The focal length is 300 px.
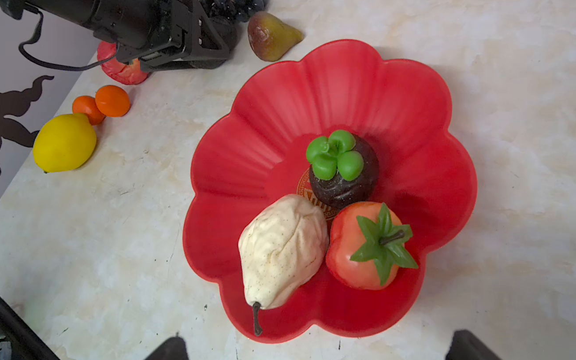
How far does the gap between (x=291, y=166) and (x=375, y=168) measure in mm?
106

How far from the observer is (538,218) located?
204mm

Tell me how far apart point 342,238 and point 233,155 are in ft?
0.545

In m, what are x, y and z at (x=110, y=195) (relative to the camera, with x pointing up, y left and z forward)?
(-0.020, 0.241, 0.437)

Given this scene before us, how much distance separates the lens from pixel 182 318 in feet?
1.028

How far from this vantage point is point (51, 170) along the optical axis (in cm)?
46.7

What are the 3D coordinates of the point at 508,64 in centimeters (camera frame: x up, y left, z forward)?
(10.1, -20.8, 25.7)

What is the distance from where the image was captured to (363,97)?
287 millimetres

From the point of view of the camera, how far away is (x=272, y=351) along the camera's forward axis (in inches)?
10.23

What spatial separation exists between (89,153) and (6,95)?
26.2 centimetres

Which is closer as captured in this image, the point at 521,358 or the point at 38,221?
the point at 521,358

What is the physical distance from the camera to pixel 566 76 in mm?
231

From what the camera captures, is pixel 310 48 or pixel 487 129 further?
pixel 310 48

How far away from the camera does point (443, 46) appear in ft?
0.967

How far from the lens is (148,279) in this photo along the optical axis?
352 mm

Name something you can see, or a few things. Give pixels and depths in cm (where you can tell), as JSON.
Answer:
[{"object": "yellow lemon", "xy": [64, 141], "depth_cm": 45.6}, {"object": "red apple", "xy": [121, 71]}]

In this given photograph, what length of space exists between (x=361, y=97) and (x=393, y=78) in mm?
39

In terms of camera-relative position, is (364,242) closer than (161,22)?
Yes
